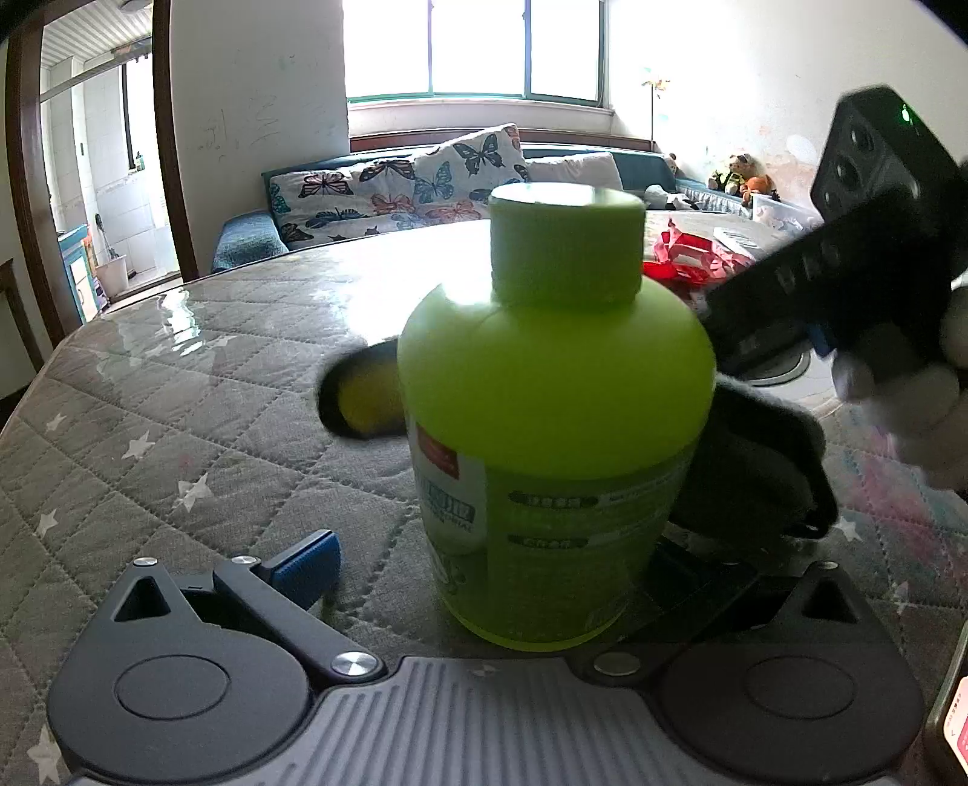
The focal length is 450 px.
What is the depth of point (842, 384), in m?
0.123
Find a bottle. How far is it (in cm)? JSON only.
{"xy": [556, 378], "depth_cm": 7.3}
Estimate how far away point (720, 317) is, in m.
0.109
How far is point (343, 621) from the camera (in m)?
0.130
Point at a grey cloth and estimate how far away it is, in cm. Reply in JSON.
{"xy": [169, 435], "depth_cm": 20.6}
